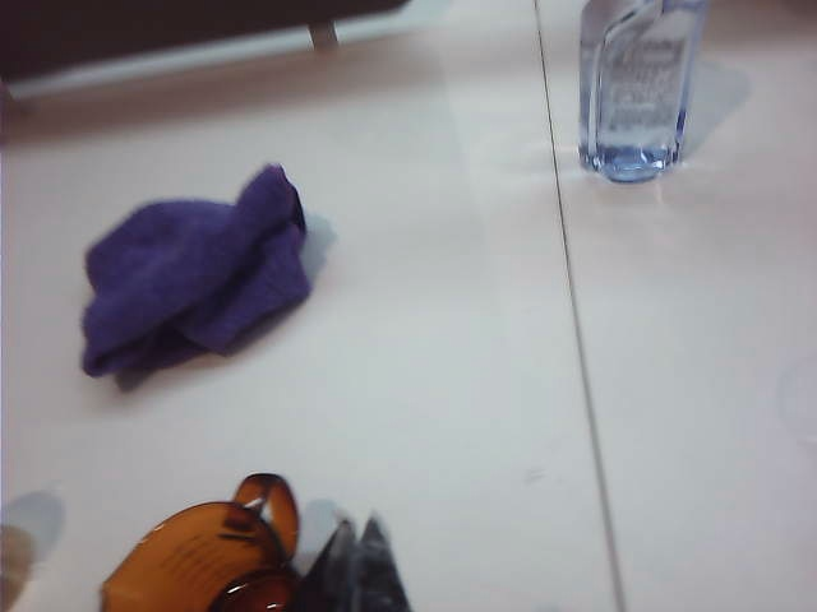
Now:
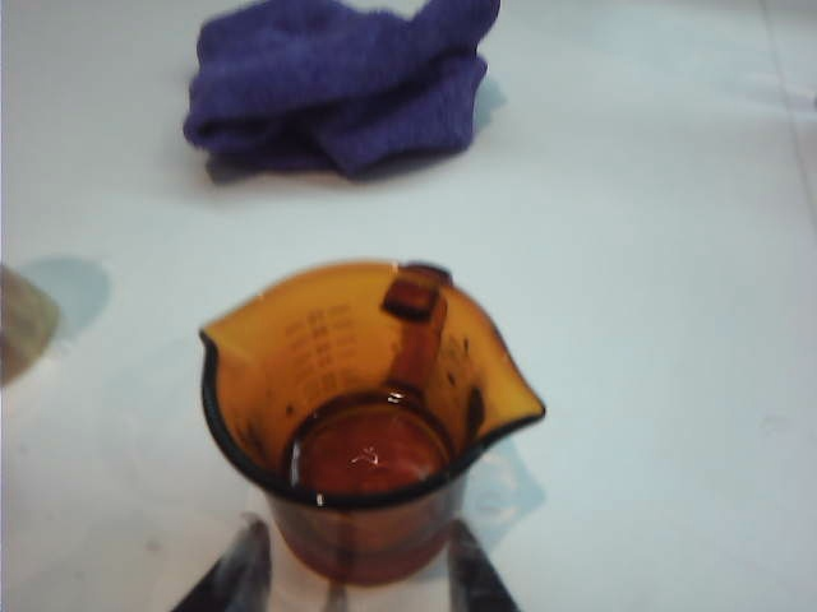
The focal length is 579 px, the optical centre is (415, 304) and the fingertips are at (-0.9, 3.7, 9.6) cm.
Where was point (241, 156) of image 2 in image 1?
[136, 363]
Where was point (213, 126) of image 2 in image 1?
[103, 357]
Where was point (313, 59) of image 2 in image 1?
[158, 283]
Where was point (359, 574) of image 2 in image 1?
out of view
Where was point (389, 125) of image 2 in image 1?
[235, 310]
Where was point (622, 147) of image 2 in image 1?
[426, 254]
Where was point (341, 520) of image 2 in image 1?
out of view
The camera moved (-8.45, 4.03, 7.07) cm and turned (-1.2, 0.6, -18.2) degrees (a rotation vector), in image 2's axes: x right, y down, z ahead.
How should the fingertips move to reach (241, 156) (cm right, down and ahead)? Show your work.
Match in image 1: (136, 363)
Lens distortion: small
Corrected for the turn = (136, 363) rotated by (1.2, -0.6, 18.2) degrees = (126, 260)
Parallax in x = 126 - 241 = -115 px
Pixels from centre = 126 - 415 = -289 px
Depth = (focal length * move right - pixels from centre * move ahead) / parallax = (579 * (-8.45) - (-289) * 7.07) / (-115) = (-4892.55 - (-2043.23)) / (-115) = -2849.32 / (-115) = 24.8 cm
Right of the camera = (x - centre x) * depth / focal length = (241 - 415) * 24.8 / 579 = -7.5 cm
Down from the camera = (y - centre y) * depth / focal length = (156 - 304) * 24.8 / 579 = -6.3 cm
From the fingertips = (right, down, depth) - fingertips = (-7.5, -6.3, 24.8) - (-0.9, 3.7, 9.6) = (-6.6, -10.0, 15.2) cm
Would the fingertips close on that exact spot? no
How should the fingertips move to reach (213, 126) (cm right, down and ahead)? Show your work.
Match in image 1: (103, 357)
Lens distortion: small
Corrected for the turn = (103, 357) rotated by (1.2, -0.6, 18.2) degrees = (96, 244)
Parallax in y = 244 - 126 = 118 px
Pixels from centre = 244 - 304 = -60 px
Depth = (focal length * move down - pixels from centre * move ahead) / parallax = (579 * 4.03 - (-60) * 7.07) / 118 = (2333.37 - (-424.2)) / 118 = 2757.57 / 118 = 23.4 cm
Right of the camera = (x - centre x) * depth / focal length = (213 - 415) * 23.4 / 579 = -8.2 cm
Down from the camera = (y - centre y) * depth / focal length = (126 - 304) * 23.4 / 579 = -7.2 cm
From the fingertips = (right, down, depth) - fingertips = (-8.2, -7.2, 23.4) - (-0.9, 3.7, 9.6) = (-7.3, -10.9, 13.8) cm
Would the fingertips close on that exact spot? no
